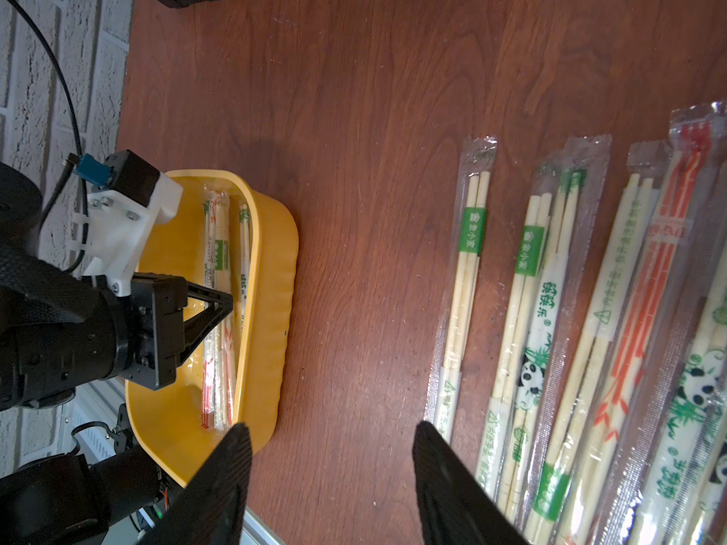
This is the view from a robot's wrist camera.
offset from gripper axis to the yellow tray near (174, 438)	6.4 in to the left / 7.2 in down
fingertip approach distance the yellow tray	5.3 in
